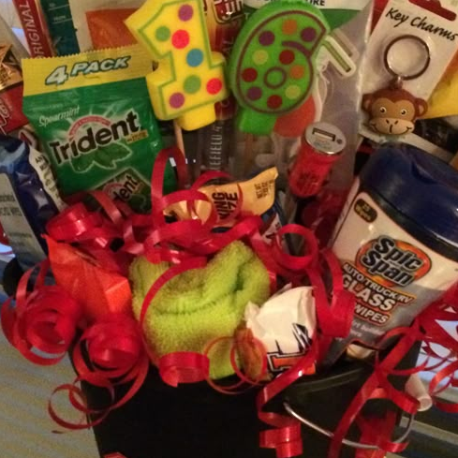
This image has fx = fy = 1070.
**Could you estimate how far the air freshener packet seen at (338, 10) is from the camera?
Options: 1507 millimetres | 912 millimetres**
912 millimetres

**How far off is the spic and span glass wipes canister from whoever took this picture?
Options: 370 millimetres | 807 millimetres | 77 millimetres | 169 millimetres**
807 millimetres

